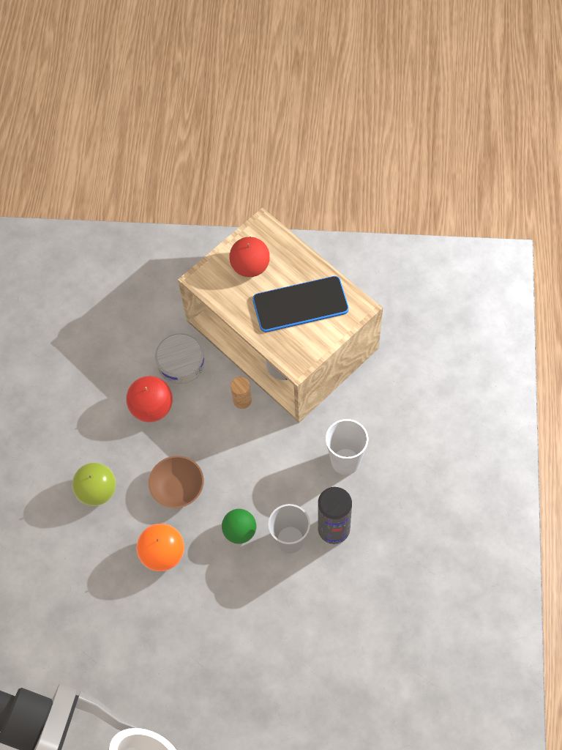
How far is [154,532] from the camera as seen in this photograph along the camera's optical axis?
1.871m

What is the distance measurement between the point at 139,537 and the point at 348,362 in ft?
1.505

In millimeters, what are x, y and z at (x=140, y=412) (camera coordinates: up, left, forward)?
(-63, 236, 1977)

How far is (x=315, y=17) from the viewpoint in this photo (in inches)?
134.67

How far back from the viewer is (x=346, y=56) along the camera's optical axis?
3355 millimetres

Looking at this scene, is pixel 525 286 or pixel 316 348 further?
pixel 525 286

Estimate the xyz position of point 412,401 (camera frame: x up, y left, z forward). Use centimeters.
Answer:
(-4.5, -22.7, 203.2)

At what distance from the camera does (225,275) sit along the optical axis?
1979mm

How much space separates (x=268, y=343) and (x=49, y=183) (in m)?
1.489

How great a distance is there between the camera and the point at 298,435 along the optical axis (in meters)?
2.010

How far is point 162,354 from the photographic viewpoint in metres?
2.045

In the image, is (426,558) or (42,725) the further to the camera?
(426,558)

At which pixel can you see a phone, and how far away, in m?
[300, 304], 1.941 m

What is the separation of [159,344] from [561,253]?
1396 mm

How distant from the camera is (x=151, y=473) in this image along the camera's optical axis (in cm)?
195.8

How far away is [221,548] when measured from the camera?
192.8cm

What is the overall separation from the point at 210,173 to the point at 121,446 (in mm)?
1360

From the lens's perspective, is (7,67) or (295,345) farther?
(7,67)

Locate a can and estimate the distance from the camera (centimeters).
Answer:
[334,515], 180.6 centimeters
